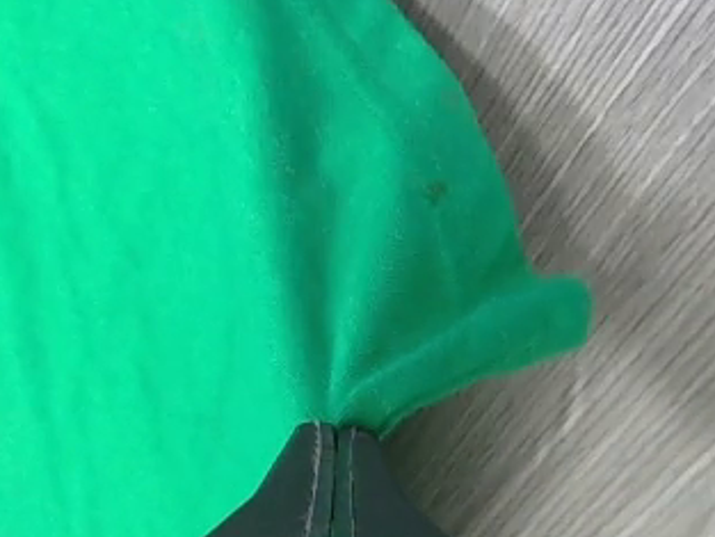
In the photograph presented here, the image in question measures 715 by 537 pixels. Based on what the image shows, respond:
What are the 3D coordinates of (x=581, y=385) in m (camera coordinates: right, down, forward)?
(0.055, 0.029, 0.220)

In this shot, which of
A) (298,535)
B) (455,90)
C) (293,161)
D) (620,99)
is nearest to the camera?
(298,535)

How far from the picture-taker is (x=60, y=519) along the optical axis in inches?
15.11

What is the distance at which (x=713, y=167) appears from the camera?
0.193 meters

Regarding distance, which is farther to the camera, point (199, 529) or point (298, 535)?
point (199, 529)

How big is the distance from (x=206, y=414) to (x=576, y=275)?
0.486 ft

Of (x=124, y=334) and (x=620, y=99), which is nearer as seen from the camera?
(x=620, y=99)

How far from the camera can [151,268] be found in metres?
0.313

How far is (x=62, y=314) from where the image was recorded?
35.3 centimetres

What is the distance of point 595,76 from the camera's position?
0.206 meters

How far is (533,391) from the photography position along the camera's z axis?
229 mm

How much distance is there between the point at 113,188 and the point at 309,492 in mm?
234

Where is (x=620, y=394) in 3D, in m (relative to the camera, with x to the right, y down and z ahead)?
(0.063, 0.030, 0.214)

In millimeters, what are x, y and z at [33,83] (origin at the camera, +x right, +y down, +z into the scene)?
(-121, -69, 337)

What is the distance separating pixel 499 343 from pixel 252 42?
0.112 metres

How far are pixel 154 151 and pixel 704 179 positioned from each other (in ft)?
0.589

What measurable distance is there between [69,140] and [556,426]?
0.206 metres

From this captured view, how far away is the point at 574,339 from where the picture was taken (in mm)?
218

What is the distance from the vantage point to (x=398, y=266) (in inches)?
9.41

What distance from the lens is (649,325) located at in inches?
8.14

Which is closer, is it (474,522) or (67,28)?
(474,522)

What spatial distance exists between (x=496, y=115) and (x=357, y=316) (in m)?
0.067

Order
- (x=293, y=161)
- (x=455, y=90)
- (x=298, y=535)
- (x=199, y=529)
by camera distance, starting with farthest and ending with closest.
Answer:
(x=199, y=529) → (x=293, y=161) → (x=455, y=90) → (x=298, y=535)
